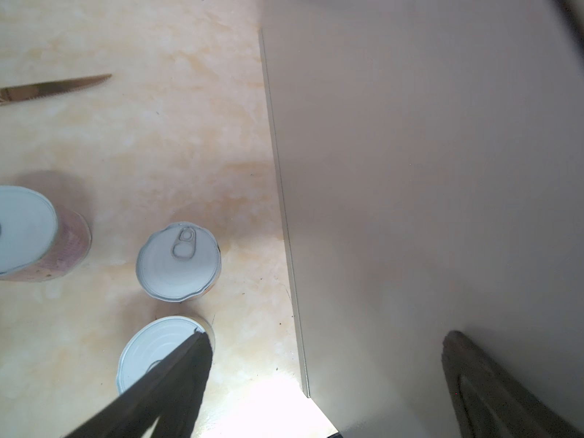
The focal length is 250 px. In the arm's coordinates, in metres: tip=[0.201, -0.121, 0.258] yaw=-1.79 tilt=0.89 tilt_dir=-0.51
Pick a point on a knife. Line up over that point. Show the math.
Knife: at (38, 89)
Where the gripper would land: (257, 323)
Error right in the picture ≈ -0.282 m
Error up in the picture ≈ 0.249 m
Picture right, in the arm's axes = (cos(yaw), sin(yaw)) = (cos(-1.79), sin(-1.79)) = (-0.217, -0.976)
Picture up, in the arm's axes = (-sin(yaw), cos(yaw)) = (0.976, -0.217)
Move = error right × picture right + error up × picture up = -0.282 × (-0.217, -0.976) + 0.249 × (0.976, -0.217) = (0.304, 0.221) m
New position = tip + move = (0.201, -0.121) + (0.304, 0.221) = (0.505, 0.100) m
Distance to move = √(0.304² + 0.221²) = 0.376 m
Lined up before the move (within 0.02 m)? 0.376 ≥ 0.02, so no
